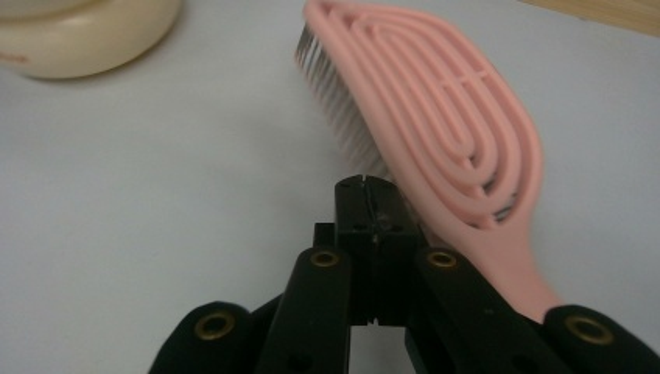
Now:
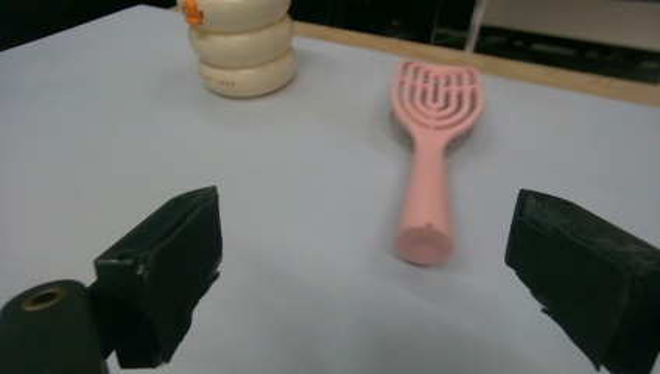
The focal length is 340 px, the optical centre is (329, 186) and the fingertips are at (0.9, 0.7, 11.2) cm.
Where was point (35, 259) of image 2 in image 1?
out of view
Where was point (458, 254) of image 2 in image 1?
out of view
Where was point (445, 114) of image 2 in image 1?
[492, 171]
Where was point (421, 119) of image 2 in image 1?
[455, 197]
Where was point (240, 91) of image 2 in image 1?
[51, 70]
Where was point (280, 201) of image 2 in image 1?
out of view
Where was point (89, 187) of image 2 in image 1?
out of view
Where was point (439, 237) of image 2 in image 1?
out of view
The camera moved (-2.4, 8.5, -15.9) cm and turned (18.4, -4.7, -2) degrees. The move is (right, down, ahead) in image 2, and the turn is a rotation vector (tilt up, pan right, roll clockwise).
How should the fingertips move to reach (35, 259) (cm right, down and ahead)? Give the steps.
In image 1: out of view, so can't triangulate
Depth ≈ 20.9 cm
Right of the camera ≈ -18.3 cm
Down from the camera ≈ 4.5 cm
From the fingertips = (right, down, depth) − fingertips = (-18.3, 4.5, 20.9) − (0.9, 0.7, 11.2) = (-19.2, 3.8, 9.7) cm
Would closing now pinch that exact spot? no
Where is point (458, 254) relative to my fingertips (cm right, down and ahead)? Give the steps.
In image 1: out of view, so can't triangulate
Depth ≈ 20.4 cm
Right of the camera = (x − centre x) × depth ÷ focal length = (458 − 329) × 20.4 ÷ 340 = 7.7 cm
Down from the camera = (y − centre y) × depth ÷ focal length = (254 − 186) × 20.4 ÷ 340 = 4.1 cm
From the fingertips = (right, down, depth) − fingertips = (7.7, 4.1, 20.4) − (0.9, 0.7, 11.2) = (6.8, 3.4, 9.2) cm
Would closing now pinch that exact spot? no
